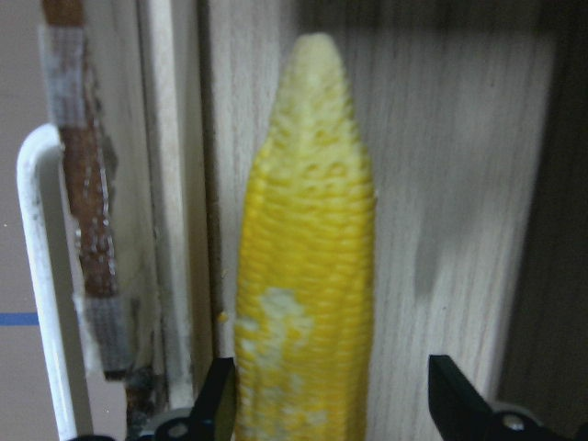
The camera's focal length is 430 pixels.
Q: Which horizontal and vertical shift centers the end effector on the corn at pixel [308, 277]?
A: left 9 millimeters, up 46 millimeters
